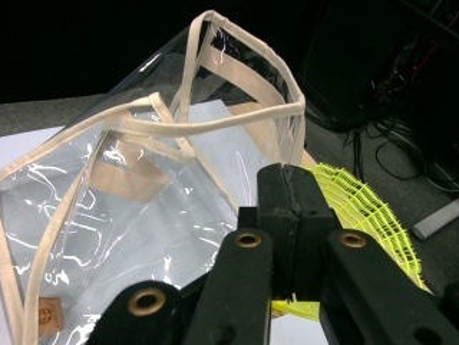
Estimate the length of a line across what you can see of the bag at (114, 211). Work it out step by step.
Physical size ~ 32.6 cm
Endpoints: (2, 298), (291, 75)
Size in the image = sqrt((291 - 2)**2 + (298 - 75)**2) = 365 px
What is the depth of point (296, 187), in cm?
10.7
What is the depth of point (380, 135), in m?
1.736
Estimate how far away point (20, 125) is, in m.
1.154
